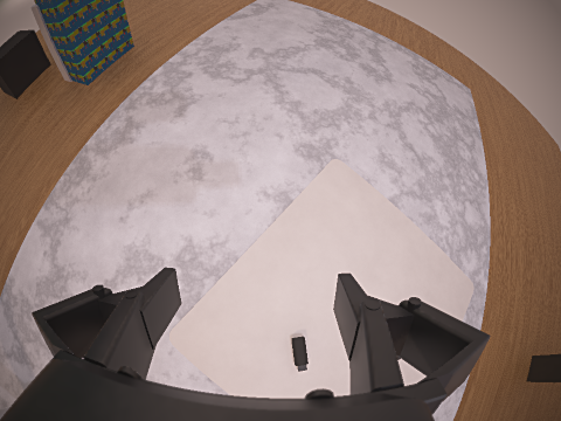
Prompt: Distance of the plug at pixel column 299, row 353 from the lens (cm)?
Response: 30.8

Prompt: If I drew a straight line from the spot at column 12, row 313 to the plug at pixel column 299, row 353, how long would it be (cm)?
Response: 52.1

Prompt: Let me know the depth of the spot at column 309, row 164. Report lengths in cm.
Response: 44.5

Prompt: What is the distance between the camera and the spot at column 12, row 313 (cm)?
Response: 24.0

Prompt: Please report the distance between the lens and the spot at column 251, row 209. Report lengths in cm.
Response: 39.4

